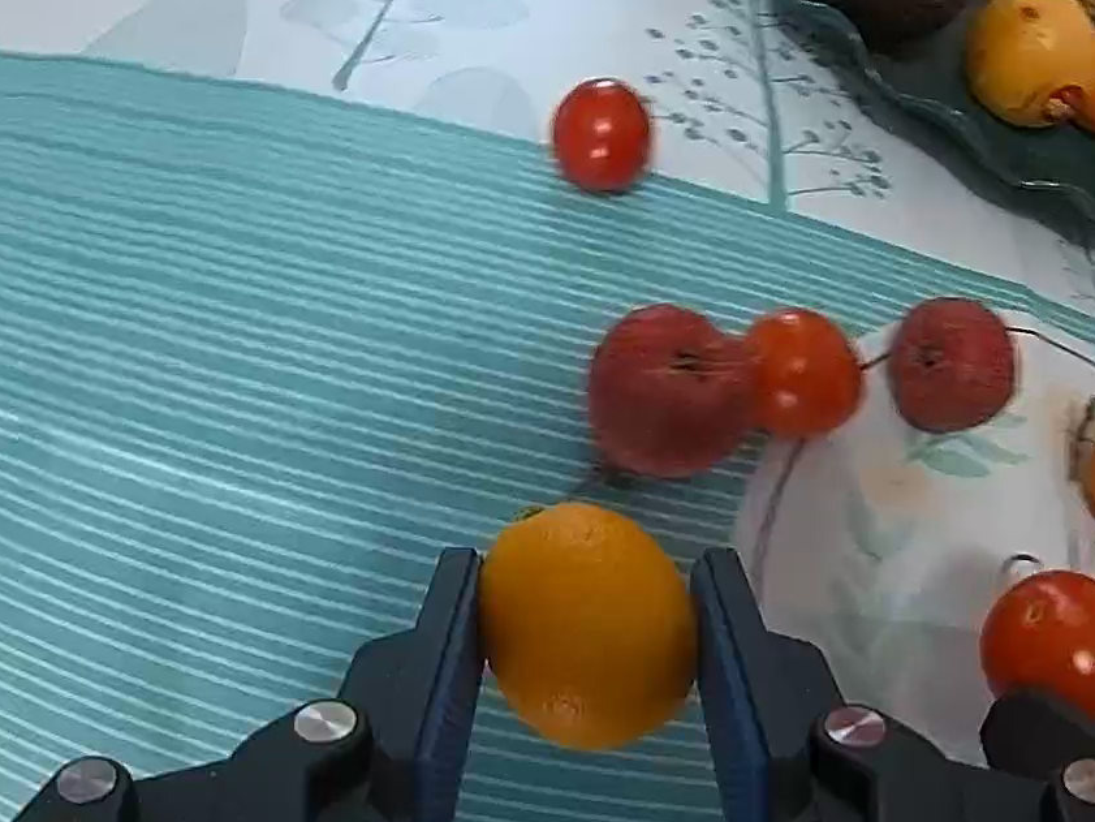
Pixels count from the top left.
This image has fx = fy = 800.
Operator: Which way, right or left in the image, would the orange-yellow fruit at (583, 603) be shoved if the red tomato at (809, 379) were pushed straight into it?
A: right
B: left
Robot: B
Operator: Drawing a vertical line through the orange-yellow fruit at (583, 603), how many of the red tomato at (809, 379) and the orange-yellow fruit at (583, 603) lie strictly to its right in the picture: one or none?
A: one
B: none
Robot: A
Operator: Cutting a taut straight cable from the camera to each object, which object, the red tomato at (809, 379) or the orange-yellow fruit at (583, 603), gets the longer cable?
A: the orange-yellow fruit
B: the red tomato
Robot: B
